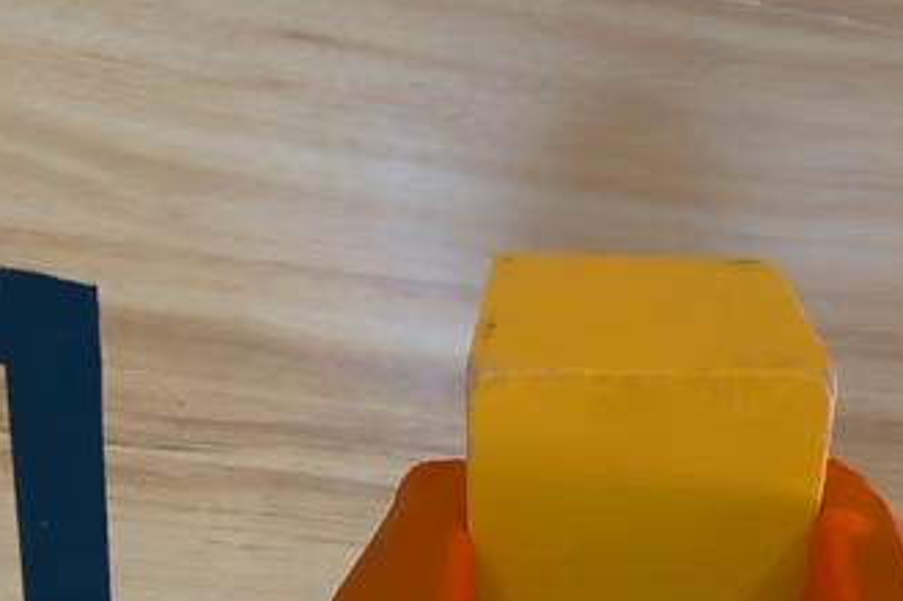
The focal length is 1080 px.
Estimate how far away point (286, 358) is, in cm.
22.0
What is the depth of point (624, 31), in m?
0.195
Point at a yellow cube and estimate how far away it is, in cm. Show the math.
Position in the image: (649, 391)
Endpoints: (470, 461), (822, 470)
Size in the image = sqrt((822 - 470)**2 + (470 - 461)**2) = 352 px
Physical size ~ 4.0 cm
Depth = focal length * physical size / size in the image = 1080 * 4.0 / 352 = 12.3 cm
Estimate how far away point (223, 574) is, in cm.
24.1
